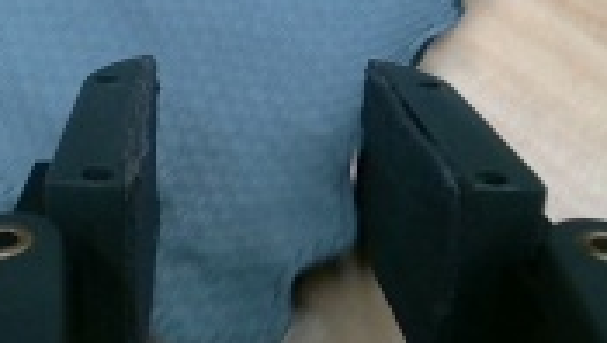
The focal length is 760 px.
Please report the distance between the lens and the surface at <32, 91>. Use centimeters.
10.2 cm

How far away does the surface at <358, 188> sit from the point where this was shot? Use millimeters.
99 mm

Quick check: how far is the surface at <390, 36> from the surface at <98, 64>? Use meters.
0.043 m

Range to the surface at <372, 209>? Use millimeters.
94 mm

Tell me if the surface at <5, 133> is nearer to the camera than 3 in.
no

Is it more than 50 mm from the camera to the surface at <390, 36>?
yes

